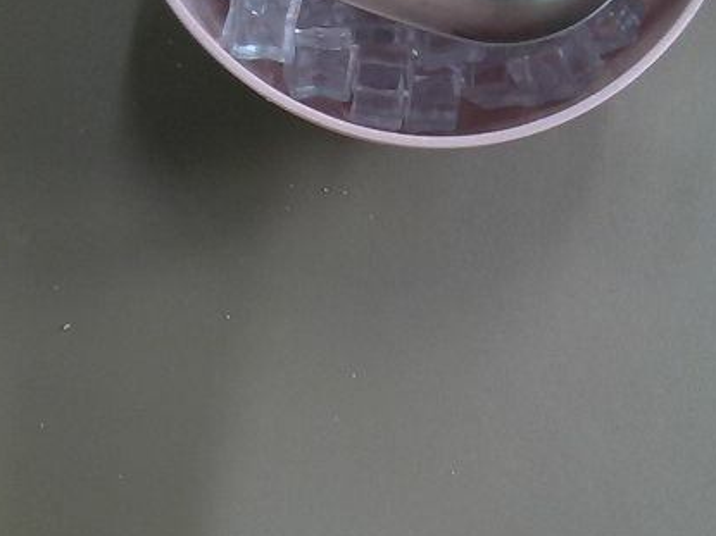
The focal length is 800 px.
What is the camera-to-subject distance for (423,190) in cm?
34.7

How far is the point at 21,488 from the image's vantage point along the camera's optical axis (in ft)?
1.106

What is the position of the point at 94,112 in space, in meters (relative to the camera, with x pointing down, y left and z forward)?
(-0.065, 0.111, 0.344)

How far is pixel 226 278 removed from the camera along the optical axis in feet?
1.125

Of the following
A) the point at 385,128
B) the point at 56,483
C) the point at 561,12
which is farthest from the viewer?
the point at 56,483

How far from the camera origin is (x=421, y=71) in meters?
0.295

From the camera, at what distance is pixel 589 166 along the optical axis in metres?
0.349

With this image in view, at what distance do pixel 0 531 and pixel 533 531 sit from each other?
23.0 centimetres

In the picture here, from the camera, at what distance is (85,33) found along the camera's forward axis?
13.58 inches

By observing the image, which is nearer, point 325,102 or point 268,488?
point 325,102

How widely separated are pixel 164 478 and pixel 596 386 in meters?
0.191

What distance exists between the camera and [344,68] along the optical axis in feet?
0.968

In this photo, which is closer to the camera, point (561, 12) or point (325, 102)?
point (561, 12)

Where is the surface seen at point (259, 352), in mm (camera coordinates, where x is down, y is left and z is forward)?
(36, 42, 342)

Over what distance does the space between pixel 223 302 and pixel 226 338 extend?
0.051ft

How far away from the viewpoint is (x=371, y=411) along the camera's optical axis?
0.342 metres

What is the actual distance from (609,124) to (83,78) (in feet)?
0.742

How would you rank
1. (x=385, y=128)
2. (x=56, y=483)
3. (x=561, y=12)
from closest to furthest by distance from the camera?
(x=561, y=12)
(x=385, y=128)
(x=56, y=483)

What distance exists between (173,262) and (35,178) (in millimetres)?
67

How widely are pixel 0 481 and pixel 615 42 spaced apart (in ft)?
0.985

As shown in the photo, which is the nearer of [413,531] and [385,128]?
[385,128]

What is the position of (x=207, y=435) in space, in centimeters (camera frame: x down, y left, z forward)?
(7.2, 6.5, 34.0)

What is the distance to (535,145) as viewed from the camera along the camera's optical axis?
1.145 feet
